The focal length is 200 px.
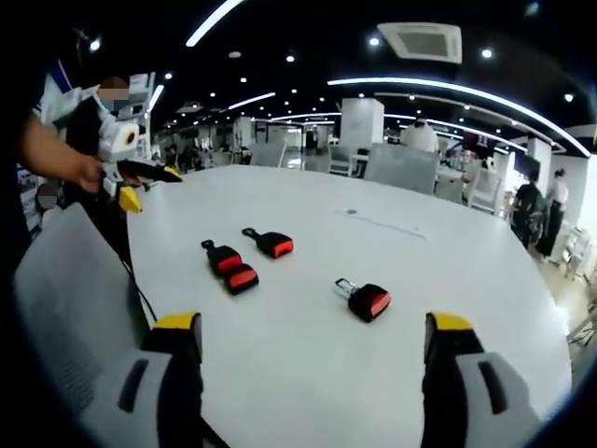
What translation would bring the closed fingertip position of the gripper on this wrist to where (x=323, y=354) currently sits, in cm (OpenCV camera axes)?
(1.7, 8.4, 6.9)

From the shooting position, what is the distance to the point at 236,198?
29.26 inches

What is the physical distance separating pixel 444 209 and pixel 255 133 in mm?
6472

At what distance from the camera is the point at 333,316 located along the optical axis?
9.75 inches

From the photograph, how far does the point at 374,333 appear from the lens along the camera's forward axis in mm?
218

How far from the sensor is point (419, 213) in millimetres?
650

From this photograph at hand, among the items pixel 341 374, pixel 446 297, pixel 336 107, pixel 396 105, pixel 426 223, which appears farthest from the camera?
pixel 336 107

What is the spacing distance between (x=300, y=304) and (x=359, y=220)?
36.1 centimetres

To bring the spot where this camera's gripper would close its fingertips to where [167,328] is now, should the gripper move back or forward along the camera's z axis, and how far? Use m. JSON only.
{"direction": "back", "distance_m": 0.052}

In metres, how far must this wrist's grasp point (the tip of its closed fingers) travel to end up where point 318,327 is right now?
0.125

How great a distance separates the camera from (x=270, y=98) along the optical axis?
500.5cm

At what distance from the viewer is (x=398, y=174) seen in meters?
1.048

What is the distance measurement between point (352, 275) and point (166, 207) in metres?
0.728

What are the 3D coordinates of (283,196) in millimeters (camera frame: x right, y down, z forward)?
(-85, -126, 762)

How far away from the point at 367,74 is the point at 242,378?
493.4 cm

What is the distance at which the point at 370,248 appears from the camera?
41.9 centimetres

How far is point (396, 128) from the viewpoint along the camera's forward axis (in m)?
5.301

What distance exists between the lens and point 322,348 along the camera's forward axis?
201 millimetres

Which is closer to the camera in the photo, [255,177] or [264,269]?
[264,269]

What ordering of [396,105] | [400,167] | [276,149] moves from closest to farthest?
[400,167] → [276,149] → [396,105]

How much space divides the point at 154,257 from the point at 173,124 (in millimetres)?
7068

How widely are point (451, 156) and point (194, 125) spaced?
8.068m

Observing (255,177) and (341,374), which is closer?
(341,374)

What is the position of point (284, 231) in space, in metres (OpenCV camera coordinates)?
(-0.051, 0.008, 0.484)

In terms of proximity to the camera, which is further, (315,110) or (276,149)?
(315,110)

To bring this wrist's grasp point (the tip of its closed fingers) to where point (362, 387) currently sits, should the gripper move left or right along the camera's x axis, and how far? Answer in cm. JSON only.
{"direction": "right", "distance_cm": 5.6}

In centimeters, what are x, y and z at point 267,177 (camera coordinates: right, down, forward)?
(-22.2, -30.0, 112.0)
